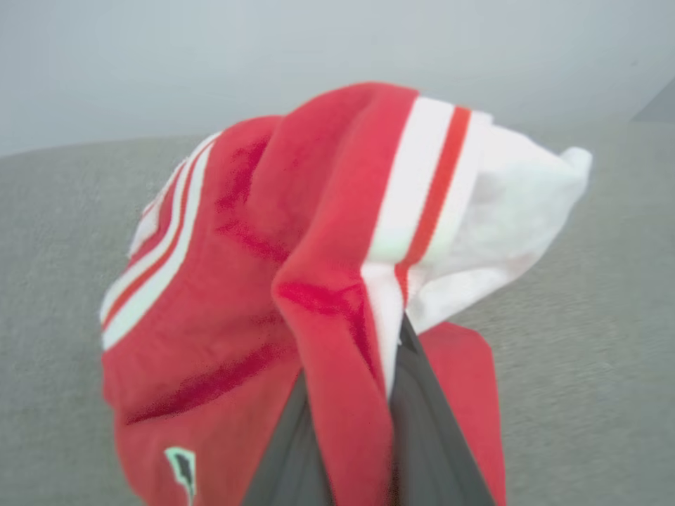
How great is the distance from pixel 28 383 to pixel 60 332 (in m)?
0.027

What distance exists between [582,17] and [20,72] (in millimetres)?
620

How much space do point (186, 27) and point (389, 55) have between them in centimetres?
21.3

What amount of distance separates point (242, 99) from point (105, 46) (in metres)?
0.136

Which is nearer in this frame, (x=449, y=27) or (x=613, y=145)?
(x=613, y=145)

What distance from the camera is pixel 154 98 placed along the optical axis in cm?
40.7

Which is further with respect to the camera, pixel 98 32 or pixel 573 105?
pixel 573 105

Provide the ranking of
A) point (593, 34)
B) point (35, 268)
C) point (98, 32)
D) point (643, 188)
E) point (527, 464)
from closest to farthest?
point (527, 464), point (35, 268), point (643, 188), point (98, 32), point (593, 34)

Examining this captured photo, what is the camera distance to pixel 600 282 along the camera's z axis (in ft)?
0.725

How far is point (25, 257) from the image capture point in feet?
0.690

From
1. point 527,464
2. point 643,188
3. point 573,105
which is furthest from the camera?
point 573,105

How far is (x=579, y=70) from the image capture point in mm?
454

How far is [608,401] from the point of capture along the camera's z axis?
0.183 meters

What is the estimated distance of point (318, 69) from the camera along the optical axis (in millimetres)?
406

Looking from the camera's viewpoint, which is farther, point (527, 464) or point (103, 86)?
point (103, 86)

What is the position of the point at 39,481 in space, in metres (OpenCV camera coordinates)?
(-0.136, 0.104, 0.157)

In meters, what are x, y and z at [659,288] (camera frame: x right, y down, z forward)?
(0.234, 0.025, 0.223)

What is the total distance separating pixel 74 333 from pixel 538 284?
274mm

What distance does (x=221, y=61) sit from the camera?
0.383 meters

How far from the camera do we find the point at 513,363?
189 mm

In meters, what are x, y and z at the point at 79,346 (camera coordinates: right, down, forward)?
(-0.133, 0.048, 0.185)

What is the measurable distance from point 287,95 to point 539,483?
43.9 cm

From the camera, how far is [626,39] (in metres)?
0.421
